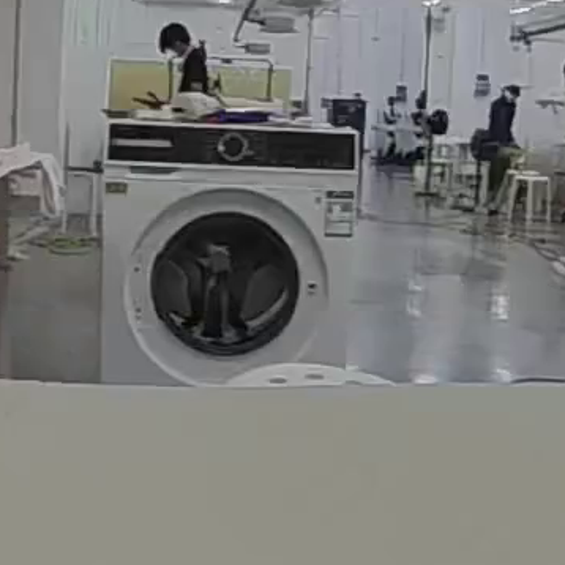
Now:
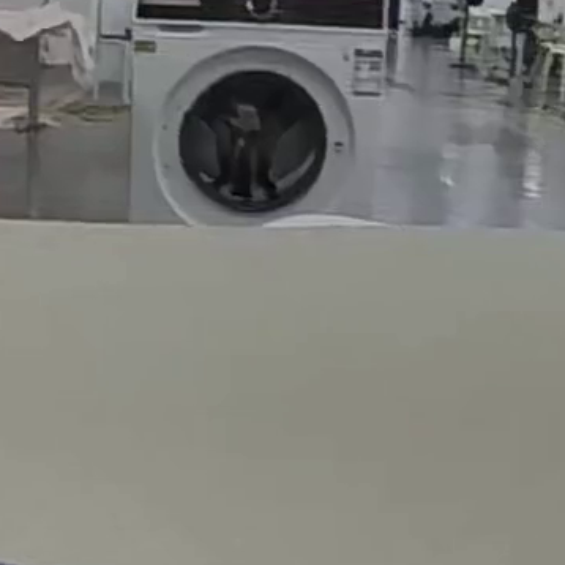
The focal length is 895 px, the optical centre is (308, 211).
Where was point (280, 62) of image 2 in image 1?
[252, 204]
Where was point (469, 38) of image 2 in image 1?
[434, 167]
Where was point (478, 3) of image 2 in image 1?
[443, 132]
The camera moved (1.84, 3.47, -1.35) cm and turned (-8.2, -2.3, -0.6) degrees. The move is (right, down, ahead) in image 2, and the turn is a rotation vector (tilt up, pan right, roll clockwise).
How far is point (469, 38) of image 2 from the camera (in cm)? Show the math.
Match in image 1: (434, 167)
Lens distortion: small
Corrected for the turn = (434, 167) rotated by (8.2, 2.3, 0.6) degrees = (475, 38)
Parallax in x = 475 − 469 = 6 px, too small to triangulate
Depth by eye ≈ 743.4 cm
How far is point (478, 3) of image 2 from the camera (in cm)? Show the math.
Match in image 1: (443, 132)
Lens distortion: small
Corrected for the turn = (443, 132) rotated by (8.2, 2.3, 0.6) degrees = (485, 1)
Parallax in x = 485 − 478 = 7 px, too small to triangulate
Depth by eye ≈ 750.4 cm
